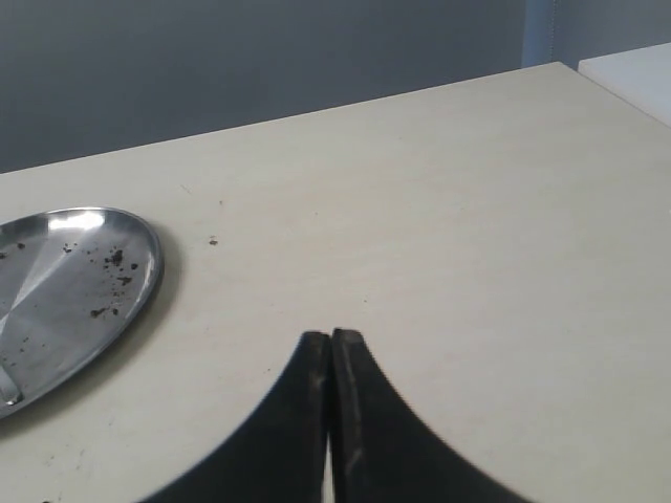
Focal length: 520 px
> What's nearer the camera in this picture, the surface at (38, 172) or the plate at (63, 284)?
plate at (63, 284)
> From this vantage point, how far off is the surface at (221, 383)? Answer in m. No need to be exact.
0.34
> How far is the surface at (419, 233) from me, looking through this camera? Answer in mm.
434
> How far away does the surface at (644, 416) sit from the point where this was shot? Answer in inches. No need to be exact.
11
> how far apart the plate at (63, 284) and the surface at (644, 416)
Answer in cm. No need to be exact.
44
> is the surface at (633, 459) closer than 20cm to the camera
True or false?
false
